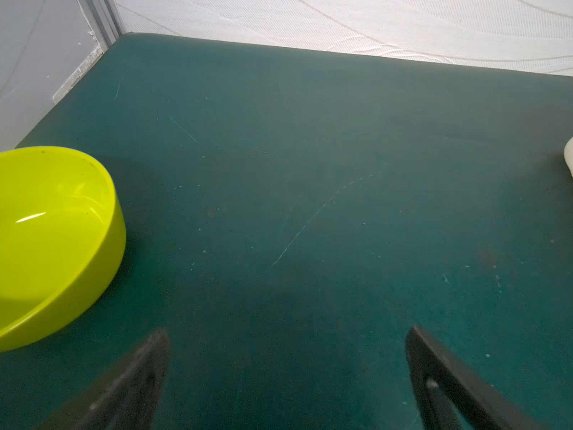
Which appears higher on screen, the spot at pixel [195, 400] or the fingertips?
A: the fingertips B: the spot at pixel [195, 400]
A
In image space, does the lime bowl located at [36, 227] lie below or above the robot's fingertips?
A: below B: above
B
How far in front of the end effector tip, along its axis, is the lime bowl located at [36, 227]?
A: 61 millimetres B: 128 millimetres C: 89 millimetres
C
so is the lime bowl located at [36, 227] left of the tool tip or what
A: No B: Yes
B
